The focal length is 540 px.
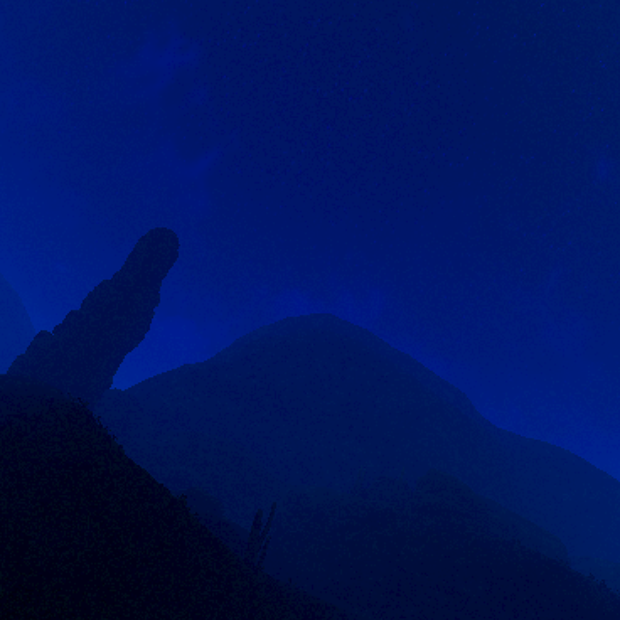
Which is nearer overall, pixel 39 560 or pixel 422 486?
pixel 39 560

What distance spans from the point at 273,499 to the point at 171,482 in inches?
500

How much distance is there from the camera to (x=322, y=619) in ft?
130

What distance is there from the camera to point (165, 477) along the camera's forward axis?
68873 mm

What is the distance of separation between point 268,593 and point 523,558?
26.9 metres

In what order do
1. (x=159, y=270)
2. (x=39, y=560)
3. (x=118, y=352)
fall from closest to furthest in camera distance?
(x=39, y=560) < (x=118, y=352) < (x=159, y=270)

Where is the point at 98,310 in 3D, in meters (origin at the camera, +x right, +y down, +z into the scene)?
(-27.00, 0.09, 66.41)

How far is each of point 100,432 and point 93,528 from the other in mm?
11438

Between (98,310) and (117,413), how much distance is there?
20.1 meters

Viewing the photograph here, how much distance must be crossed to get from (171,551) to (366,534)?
29.8m

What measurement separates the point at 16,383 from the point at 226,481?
31595 mm

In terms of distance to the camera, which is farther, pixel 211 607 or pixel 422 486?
pixel 422 486

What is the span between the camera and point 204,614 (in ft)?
97.5

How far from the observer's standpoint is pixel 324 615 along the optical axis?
4018 cm

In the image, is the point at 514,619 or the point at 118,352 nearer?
the point at 514,619

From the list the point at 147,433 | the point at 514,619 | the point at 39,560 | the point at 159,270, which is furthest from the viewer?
the point at 147,433

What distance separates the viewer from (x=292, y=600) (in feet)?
128

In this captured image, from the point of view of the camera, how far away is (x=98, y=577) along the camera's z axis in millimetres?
26515

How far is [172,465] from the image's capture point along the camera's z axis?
70.7m

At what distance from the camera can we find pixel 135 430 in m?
79.7

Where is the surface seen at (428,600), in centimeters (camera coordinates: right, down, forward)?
(919, 2326, 4890)

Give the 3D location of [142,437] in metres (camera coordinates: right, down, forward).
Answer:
(-24.53, 17.98, 78.55)

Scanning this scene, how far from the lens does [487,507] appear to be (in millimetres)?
66369
